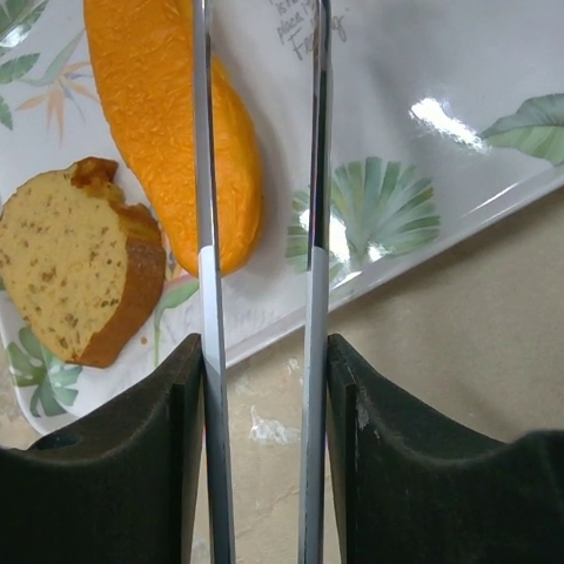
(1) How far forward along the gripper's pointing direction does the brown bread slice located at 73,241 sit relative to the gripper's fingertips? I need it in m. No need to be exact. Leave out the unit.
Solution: 0.11
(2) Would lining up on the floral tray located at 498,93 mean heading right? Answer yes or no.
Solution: Yes
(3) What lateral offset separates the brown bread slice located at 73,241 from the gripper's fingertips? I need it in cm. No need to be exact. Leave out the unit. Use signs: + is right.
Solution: -10
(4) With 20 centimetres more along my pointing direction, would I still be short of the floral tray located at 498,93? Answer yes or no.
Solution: No
